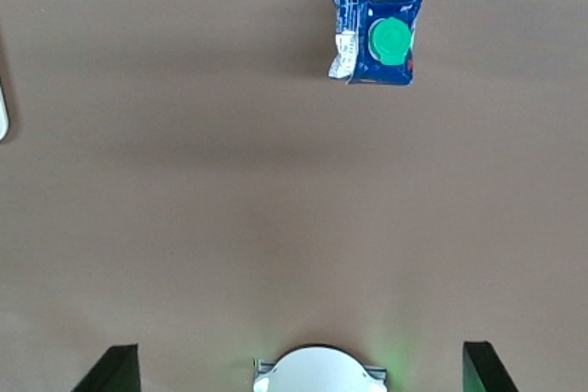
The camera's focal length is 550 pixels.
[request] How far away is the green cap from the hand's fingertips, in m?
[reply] 0.288 m
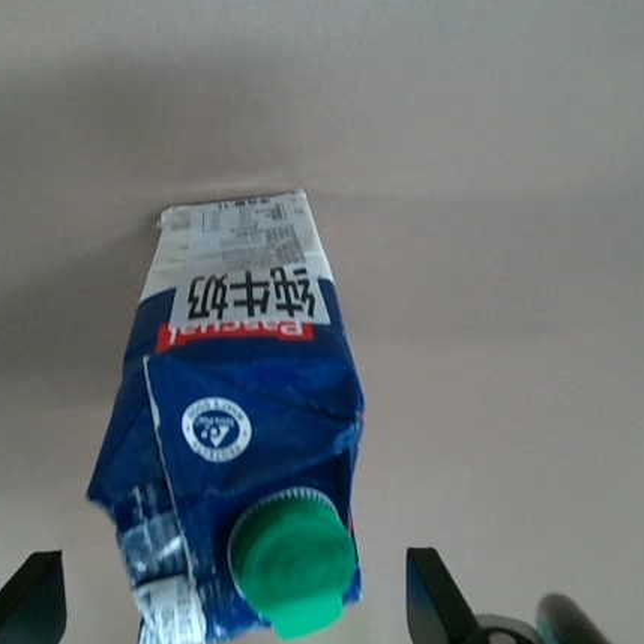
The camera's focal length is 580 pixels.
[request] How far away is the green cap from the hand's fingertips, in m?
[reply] 0.032 m
